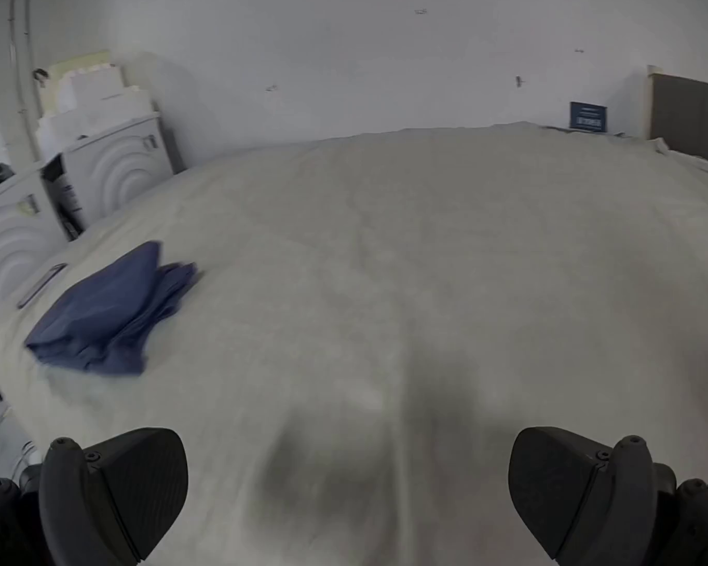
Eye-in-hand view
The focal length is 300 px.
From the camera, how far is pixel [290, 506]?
12cm
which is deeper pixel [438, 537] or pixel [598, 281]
pixel [598, 281]
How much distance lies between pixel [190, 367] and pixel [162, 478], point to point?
17cm
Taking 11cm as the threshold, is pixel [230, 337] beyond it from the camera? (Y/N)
Y
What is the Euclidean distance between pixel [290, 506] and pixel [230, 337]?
15cm
